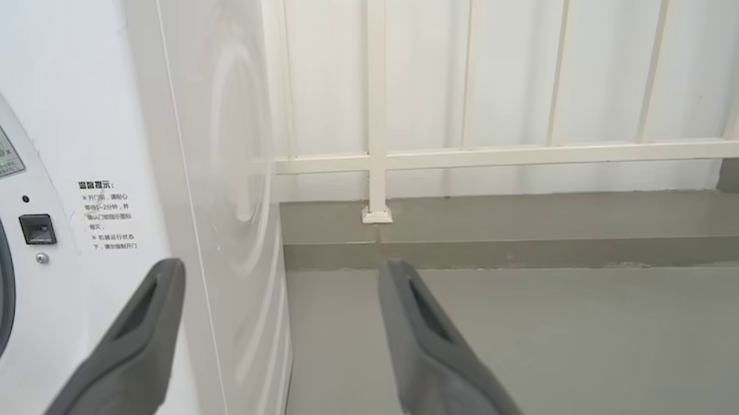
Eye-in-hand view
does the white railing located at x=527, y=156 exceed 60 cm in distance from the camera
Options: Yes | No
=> Yes
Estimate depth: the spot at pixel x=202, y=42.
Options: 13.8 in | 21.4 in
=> 13.8 in
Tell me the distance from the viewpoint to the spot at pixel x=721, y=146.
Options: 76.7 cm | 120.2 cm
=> 120.2 cm
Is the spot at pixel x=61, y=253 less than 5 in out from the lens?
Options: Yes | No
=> No
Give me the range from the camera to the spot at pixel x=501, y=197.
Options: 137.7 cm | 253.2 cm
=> 137.7 cm
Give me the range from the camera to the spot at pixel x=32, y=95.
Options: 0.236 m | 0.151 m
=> 0.236 m
